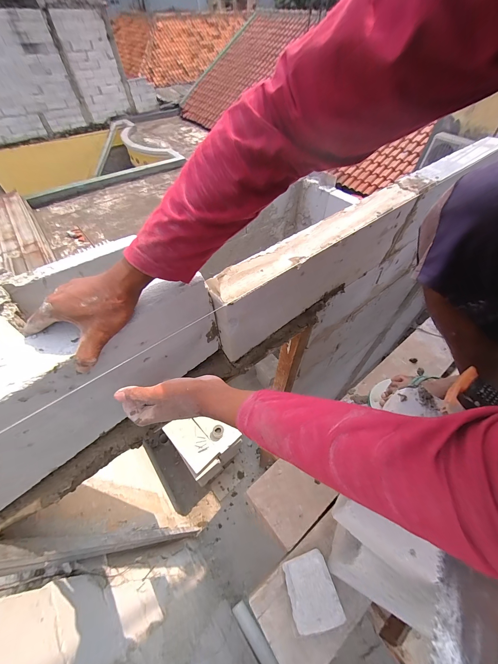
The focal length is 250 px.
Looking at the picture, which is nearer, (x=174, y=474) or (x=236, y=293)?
(x=236, y=293)

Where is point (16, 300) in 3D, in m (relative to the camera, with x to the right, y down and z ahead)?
(-0.922, -0.126, 1.006)

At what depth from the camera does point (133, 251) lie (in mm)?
288

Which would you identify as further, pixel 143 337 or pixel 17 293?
pixel 17 293

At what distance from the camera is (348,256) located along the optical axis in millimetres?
585

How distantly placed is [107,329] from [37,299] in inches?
40.95

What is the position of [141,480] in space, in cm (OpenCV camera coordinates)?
(-72.2, 99.8, 171.1)

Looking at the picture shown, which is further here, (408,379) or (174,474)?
(174,474)

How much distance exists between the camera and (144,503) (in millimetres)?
1116

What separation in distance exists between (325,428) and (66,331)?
1.110 ft

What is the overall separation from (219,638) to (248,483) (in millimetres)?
978

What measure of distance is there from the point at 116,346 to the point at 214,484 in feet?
7.196

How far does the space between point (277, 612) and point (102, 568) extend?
1.892 feet

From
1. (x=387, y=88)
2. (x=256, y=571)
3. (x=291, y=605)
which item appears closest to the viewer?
(x=387, y=88)

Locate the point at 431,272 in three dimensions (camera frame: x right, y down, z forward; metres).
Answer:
(0.210, -0.068, 0.292)

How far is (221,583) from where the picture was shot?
5.743 feet

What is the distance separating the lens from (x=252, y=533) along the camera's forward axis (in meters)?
2.010

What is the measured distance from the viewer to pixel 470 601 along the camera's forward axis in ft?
0.733

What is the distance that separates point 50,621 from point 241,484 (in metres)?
1.900

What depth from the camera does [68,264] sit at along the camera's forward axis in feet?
3.543

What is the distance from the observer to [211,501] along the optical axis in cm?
207.9

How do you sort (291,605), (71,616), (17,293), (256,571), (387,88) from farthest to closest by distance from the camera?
(256,571)
(17,293)
(71,616)
(291,605)
(387,88)

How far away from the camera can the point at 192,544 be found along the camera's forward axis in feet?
6.009
